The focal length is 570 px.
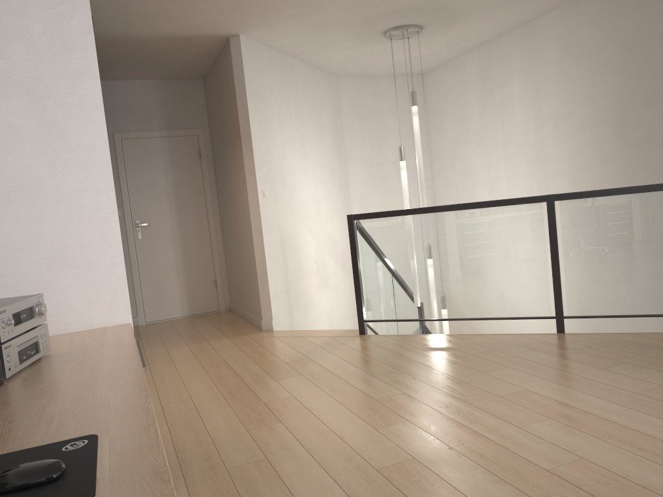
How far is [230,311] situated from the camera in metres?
6.67

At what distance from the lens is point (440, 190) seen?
7573mm

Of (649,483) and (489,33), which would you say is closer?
(649,483)

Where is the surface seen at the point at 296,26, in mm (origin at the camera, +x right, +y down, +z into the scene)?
(-308, -1969, 5097)

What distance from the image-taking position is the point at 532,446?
7.84 ft

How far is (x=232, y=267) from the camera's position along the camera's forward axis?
21.0 feet

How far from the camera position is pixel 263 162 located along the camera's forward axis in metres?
5.35

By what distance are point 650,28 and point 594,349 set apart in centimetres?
265

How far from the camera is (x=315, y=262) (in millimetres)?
6234

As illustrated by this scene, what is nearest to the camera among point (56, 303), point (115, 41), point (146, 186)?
point (56, 303)

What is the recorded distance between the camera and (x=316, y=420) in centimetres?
295

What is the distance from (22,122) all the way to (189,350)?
3.26m

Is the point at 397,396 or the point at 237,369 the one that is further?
the point at 237,369

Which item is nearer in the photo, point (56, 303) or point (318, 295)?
point (56, 303)

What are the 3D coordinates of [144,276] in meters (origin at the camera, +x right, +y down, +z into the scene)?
(-2.09, 0.31, 6.41)

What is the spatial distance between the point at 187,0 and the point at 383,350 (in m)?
2.95

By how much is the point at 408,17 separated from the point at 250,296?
3015 millimetres

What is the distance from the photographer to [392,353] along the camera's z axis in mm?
4078

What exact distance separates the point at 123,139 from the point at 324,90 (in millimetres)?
2336

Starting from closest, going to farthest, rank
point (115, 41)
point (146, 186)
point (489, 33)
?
point (115, 41), point (489, 33), point (146, 186)

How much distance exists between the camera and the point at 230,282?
659cm

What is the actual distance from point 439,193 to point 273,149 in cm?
287

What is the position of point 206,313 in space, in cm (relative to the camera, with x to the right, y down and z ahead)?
(-145, 76, 668)
